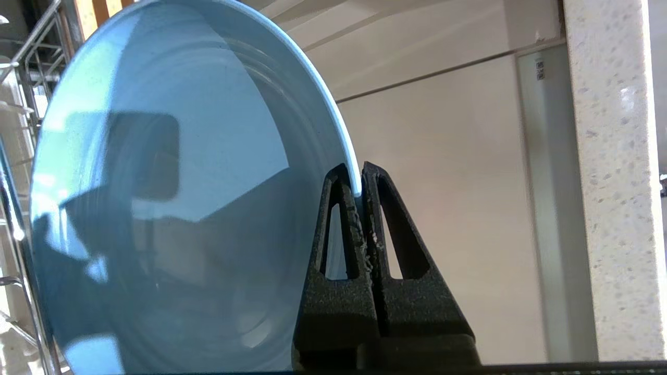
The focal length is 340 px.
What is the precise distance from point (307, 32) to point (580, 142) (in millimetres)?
274

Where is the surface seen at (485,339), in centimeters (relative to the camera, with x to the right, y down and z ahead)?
(14.5, 14.0, 32.1)

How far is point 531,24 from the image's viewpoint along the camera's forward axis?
24.0cm

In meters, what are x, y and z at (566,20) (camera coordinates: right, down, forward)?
(0.151, -0.112, 0.219)

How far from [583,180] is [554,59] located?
0.288ft

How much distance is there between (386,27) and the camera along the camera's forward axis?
308mm

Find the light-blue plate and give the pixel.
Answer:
[172, 208]

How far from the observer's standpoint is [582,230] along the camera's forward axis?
248mm

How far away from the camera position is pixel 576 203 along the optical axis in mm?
248

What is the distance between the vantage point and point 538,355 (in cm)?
29.6

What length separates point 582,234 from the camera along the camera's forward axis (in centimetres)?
24.9

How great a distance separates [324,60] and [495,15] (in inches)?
6.66

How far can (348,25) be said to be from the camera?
33.0 centimetres

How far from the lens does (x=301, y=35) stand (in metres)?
0.367
